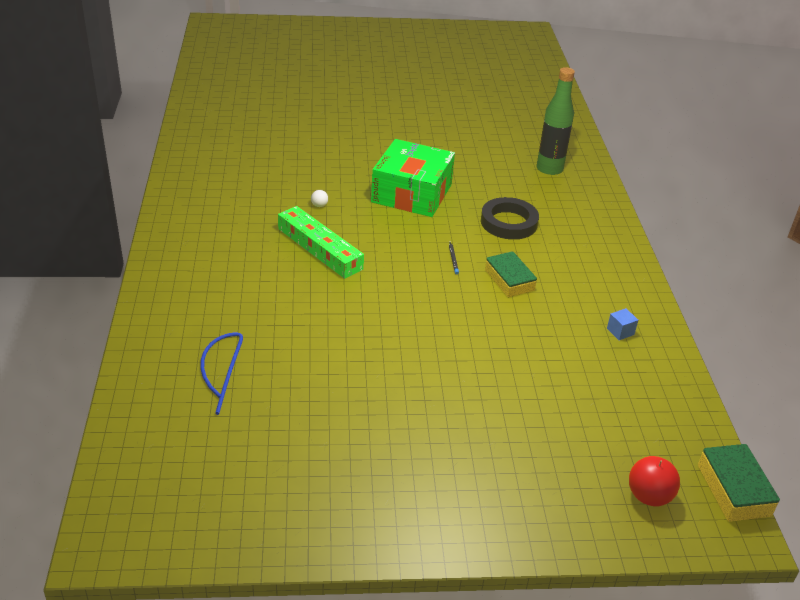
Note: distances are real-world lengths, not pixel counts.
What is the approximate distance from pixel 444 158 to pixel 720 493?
2.914 feet

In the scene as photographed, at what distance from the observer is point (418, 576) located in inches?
50.08

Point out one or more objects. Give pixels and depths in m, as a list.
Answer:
- bottle (557, 126): 2.007 m
- block (622, 324): 1.647 m

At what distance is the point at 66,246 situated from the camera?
275.6 cm

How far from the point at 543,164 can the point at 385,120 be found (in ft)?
1.307

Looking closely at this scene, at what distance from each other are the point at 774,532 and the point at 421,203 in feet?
2.980

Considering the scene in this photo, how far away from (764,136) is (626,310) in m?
2.400

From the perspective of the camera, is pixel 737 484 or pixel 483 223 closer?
pixel 737 484

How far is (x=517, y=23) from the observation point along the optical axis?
8.875 ft

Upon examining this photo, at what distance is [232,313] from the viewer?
65.56 inches

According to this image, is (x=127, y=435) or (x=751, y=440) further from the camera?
(x=751, y=440)

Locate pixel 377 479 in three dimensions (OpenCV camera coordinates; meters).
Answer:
(-0.033, 0.262, 1.396)

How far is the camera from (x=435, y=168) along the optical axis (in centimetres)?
192.2

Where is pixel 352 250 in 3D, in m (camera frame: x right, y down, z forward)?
(-0.088, -0.092, 1.766)

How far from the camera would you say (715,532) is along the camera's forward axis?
53.38 inches

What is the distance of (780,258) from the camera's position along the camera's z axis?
3108 mm

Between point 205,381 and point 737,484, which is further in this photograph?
point 205,381

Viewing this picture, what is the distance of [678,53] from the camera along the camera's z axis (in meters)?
4.299
